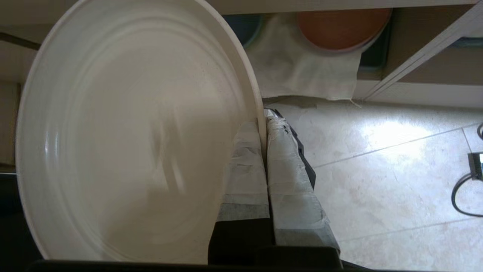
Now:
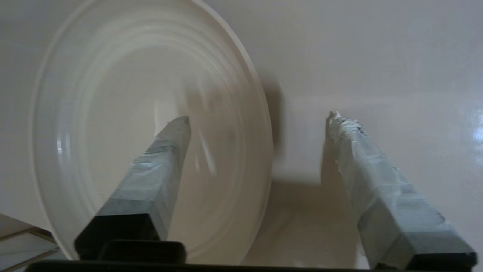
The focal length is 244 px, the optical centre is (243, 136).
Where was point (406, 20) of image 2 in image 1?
out of view
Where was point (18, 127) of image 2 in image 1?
out of view
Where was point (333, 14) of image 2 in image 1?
out of view
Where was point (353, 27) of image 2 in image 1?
out of view
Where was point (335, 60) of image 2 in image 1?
out of view
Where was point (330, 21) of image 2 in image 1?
out of view
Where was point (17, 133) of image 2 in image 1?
out of view
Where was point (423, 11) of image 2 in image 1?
out of view
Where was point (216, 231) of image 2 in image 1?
out of view
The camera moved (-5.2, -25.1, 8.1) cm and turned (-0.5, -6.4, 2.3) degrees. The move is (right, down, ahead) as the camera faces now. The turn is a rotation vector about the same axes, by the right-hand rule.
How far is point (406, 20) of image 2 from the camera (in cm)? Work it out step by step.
Match in image 1: out of view, so can't triangulate
Depth ≈ 10.8 cm
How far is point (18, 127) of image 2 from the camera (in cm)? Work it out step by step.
Match in image 1: out of view, so can't triangulate
Depth ≈ 23.4 cm
